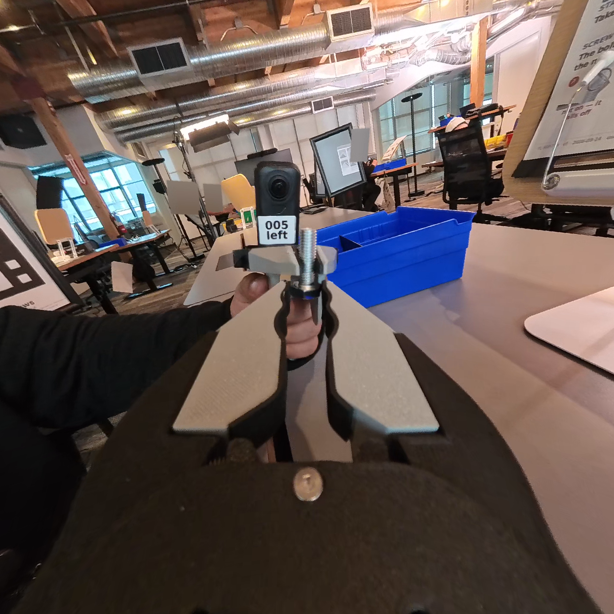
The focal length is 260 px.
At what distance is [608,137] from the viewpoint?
191 mm

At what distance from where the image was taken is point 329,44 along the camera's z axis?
12.244ft

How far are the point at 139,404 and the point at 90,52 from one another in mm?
5522

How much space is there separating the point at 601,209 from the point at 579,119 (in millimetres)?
1964

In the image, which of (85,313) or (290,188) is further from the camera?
(85,313)

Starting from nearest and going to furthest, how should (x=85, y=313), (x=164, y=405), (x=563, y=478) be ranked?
(x=164, y=405)
(x=563, y=478)
(x=85, y=313)

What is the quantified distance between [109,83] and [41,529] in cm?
510.9

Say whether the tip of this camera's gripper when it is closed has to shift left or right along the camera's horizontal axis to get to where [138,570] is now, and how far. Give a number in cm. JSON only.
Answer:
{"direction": "left", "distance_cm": 2.6}

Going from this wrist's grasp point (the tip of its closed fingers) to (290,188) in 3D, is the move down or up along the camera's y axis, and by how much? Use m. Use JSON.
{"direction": "up", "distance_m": 0.103}

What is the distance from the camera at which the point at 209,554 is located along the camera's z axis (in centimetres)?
4.1

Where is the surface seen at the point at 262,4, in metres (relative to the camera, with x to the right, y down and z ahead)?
(-0.617, -4.183, 3.564)

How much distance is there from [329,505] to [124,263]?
4.503 meters

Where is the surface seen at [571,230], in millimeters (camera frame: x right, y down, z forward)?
(2230, -644, 2174)

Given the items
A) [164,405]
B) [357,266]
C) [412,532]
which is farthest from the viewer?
[357,266]

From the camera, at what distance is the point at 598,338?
0.806ft

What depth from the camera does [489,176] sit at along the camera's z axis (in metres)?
2.299

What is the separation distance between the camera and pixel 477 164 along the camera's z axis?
2.337m

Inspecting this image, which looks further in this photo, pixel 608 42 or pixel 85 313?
pixel 85 313

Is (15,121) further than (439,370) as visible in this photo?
Yes

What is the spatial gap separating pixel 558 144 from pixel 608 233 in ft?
7.675

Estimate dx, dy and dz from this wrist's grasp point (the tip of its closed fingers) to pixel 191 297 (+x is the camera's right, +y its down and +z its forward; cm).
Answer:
(-30.5, -0.9, 52.5)

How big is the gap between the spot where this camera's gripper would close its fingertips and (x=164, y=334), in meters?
0.264

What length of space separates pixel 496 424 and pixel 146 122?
6.739 metres

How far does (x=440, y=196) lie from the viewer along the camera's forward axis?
16.083 feet

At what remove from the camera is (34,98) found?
3510 millimetres

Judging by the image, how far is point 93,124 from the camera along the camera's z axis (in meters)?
4.361

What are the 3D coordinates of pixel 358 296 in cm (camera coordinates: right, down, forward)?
(7.8, -1.5, 39.0)
